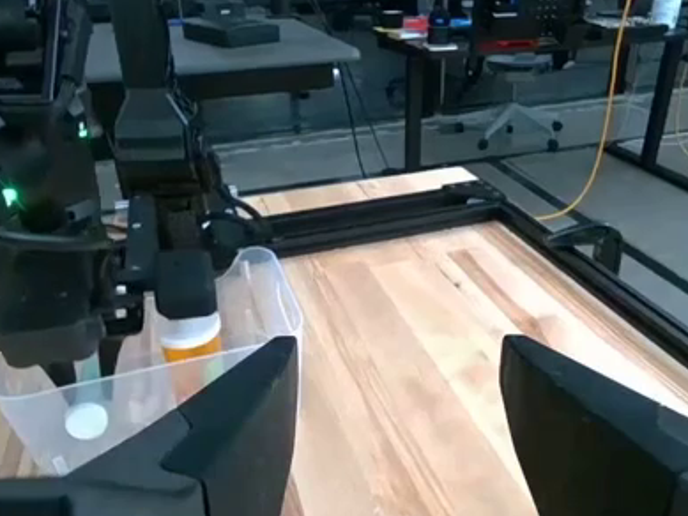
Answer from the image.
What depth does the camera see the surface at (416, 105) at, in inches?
104.3 in
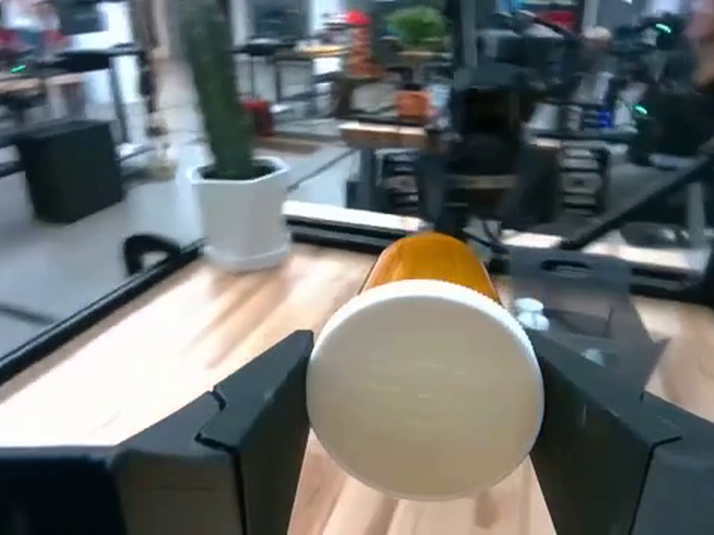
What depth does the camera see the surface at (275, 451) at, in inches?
3.1 in
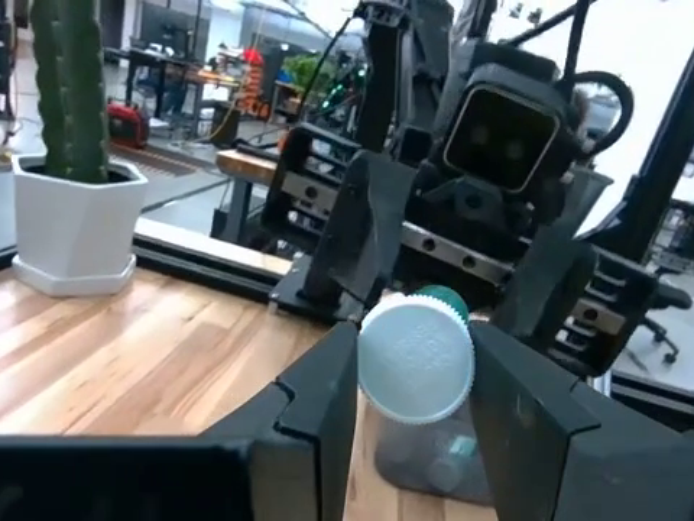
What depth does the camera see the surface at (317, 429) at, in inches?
2.4 in
